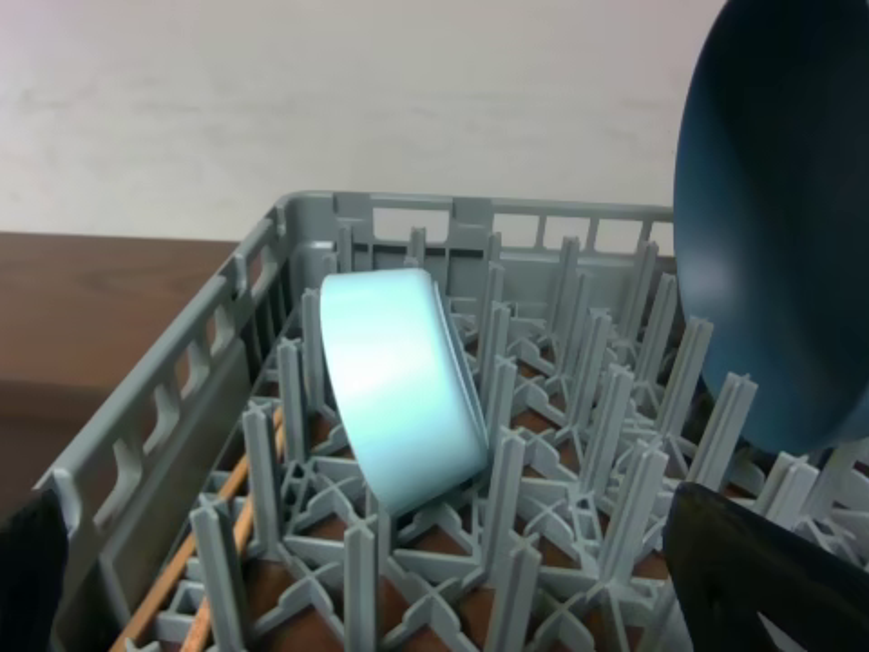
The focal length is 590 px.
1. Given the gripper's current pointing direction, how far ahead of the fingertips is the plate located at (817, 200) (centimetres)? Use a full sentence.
Along the tool axis, the plate located at (817, 200) sits beyond the tool tip by 20.7 cm.
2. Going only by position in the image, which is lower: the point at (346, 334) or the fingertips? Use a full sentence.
The fingertips are lower in the image.
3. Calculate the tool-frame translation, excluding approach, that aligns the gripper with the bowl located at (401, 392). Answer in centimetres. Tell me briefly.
You'd move 1.2 cm right and 4.9 cm down.
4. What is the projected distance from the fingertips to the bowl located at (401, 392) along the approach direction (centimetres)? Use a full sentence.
Depth-wise, along the approach, the bowl located at (401, 392) lies in front of the fingers by 12.7 cm.
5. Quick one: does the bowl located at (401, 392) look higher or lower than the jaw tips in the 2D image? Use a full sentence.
In the 2D image, the bowl located at (401, 392) appears higher than the jaw tips.
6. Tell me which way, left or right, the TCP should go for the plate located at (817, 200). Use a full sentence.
Relative to my fingers, the plate located at (817, 200) is on my right.
